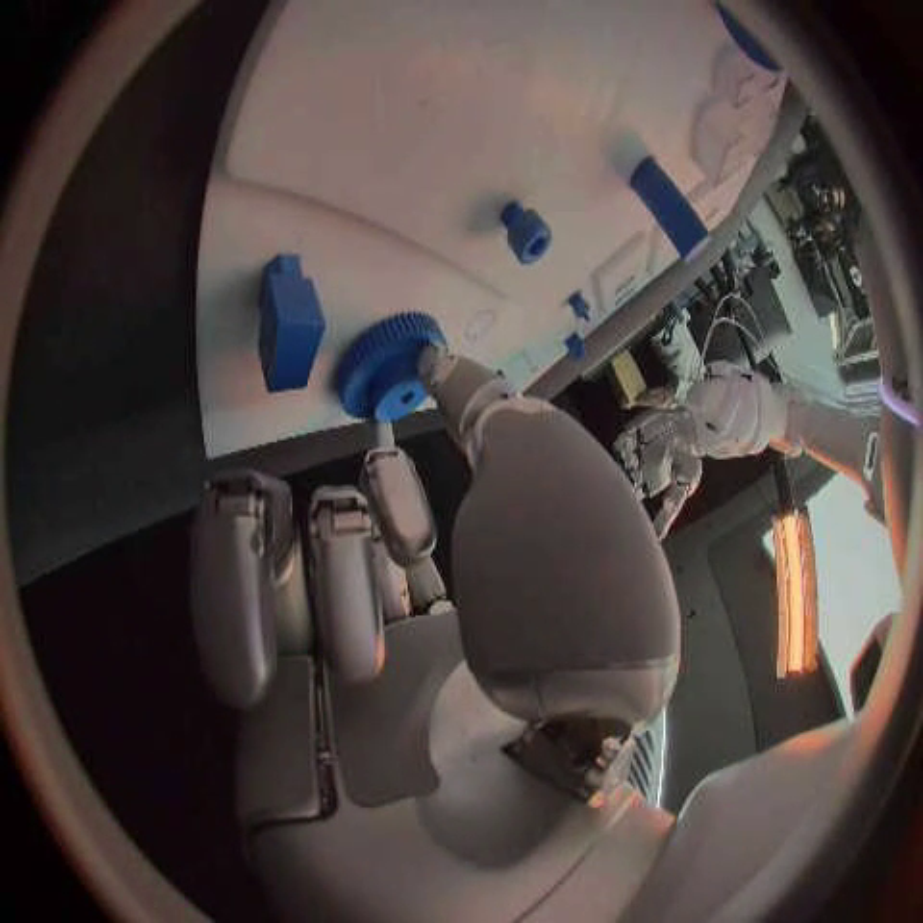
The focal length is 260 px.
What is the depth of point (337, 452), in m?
0.208
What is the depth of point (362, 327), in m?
0.098
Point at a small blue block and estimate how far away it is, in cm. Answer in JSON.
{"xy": [291, 322], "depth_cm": 4.8}
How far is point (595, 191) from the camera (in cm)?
7.6
